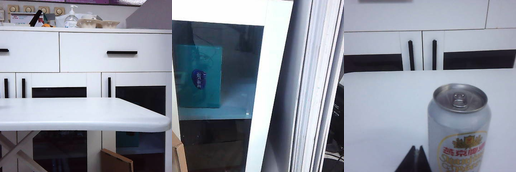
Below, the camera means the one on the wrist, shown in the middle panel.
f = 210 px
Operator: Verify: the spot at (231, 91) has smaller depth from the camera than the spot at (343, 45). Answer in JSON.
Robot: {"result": false}
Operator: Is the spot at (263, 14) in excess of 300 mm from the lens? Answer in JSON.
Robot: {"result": true}
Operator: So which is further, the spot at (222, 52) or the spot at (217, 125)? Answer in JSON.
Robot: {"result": "spot at (217, 125)"}
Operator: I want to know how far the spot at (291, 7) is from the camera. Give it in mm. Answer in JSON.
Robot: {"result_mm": 584}
